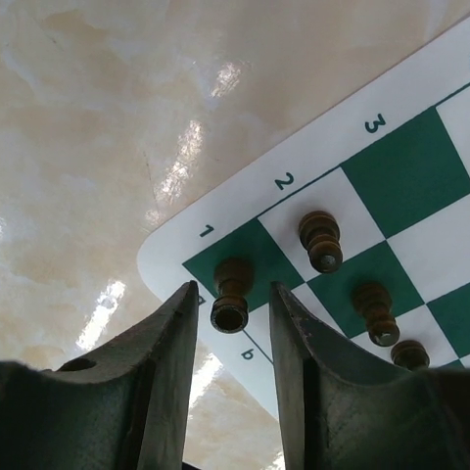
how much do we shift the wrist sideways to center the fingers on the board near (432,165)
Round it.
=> 3 inches right.
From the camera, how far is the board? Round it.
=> 5 inches.
